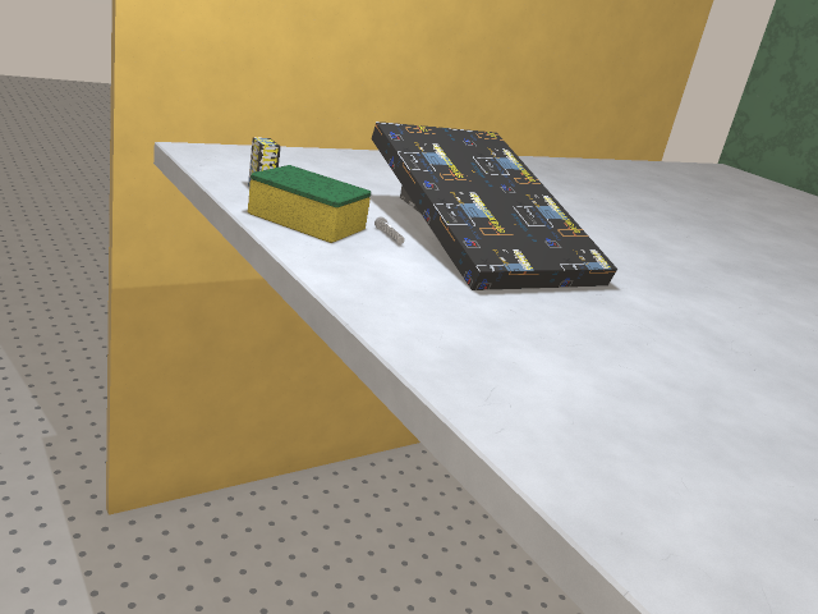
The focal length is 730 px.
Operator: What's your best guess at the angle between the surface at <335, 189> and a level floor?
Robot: 0°
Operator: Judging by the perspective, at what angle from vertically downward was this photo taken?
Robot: 66°
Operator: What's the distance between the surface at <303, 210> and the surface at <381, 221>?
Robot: 8.9 centimetres
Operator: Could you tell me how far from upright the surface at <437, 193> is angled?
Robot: 74°
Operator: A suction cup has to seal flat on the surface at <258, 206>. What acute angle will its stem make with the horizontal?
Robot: 0°
